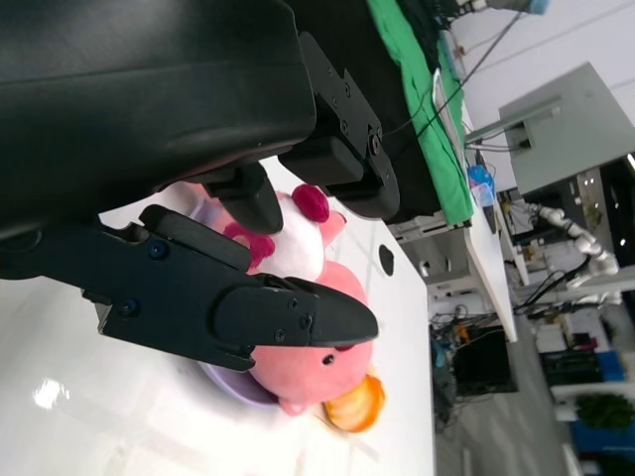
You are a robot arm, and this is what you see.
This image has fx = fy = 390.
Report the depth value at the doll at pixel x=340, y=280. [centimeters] 32.8 centimeters
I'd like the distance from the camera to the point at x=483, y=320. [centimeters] 276.3 centimeters
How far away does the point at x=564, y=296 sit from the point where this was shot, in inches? 97.9 inches
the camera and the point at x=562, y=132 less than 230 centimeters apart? Yes
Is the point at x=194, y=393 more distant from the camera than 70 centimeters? No
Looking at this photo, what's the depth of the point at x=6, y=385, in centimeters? 20.2 centimeters
